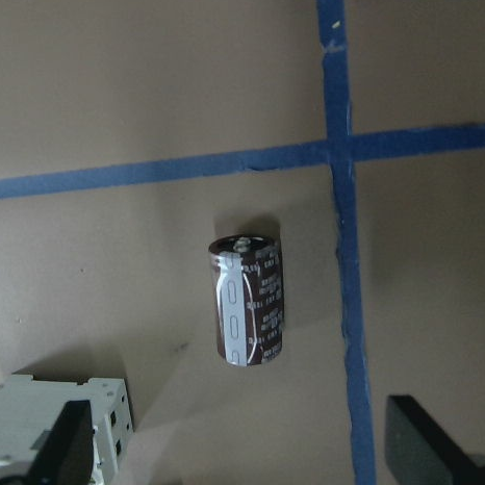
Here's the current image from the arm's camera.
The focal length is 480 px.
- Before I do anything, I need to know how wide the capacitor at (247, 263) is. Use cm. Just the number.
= 3.0
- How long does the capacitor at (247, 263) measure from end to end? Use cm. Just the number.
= 5.6
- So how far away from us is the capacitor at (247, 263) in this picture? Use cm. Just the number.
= 19.5
